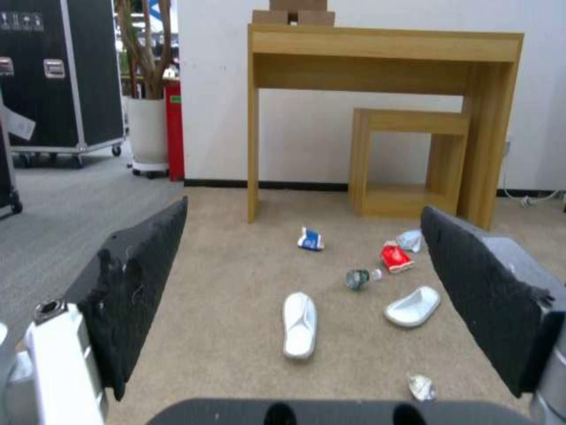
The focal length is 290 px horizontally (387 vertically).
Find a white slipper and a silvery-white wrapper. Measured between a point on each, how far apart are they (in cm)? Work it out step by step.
White slipper: at (299, 311), depth ≈ 90.7 cm
Silvery-white wrapper: at (421, 387), depth ≈ 69.5 cm
Difference across the image ≈ 29.8 cm
Depth difference = 90.7 - 69.5 = 21.2 cm
Total distance = sqrt(difference across the image^2 + depth difference^2) = sqrt(29.8^2 + 21.2^2) = 36.6 cm
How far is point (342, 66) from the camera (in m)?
1.698
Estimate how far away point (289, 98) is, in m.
2.077
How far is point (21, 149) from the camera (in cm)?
240.4
